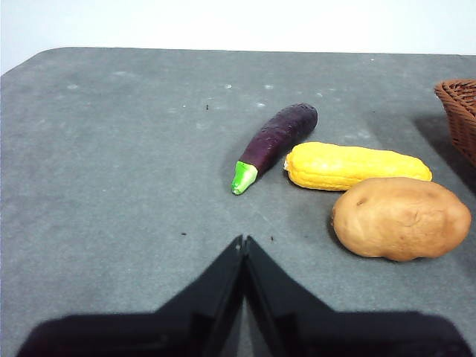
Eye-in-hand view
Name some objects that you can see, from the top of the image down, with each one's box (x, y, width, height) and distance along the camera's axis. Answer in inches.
- brown wicker basket: [434, 79, 42, 87]; 14.0 in
- purple eggplant: [231, 103, 87, 92]; 14.4 in
- yellow corn cob: [284, 142, 148, 48]; 12.0 in
- brown potato: [332, 177, 140, 84]; 9.0 in

